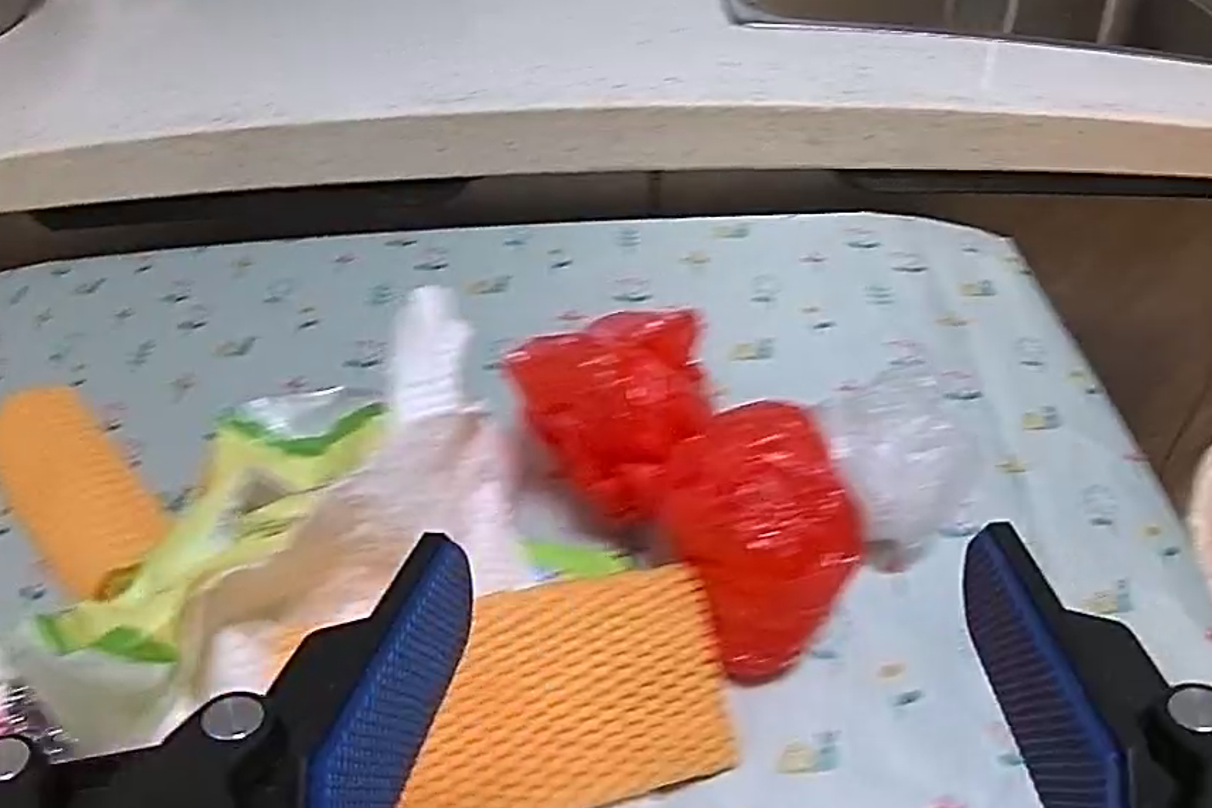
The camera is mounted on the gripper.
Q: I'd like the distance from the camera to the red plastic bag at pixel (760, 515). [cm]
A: 25.7 cm
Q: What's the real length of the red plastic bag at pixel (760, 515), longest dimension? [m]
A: 0.076 m
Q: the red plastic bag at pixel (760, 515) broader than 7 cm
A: nope
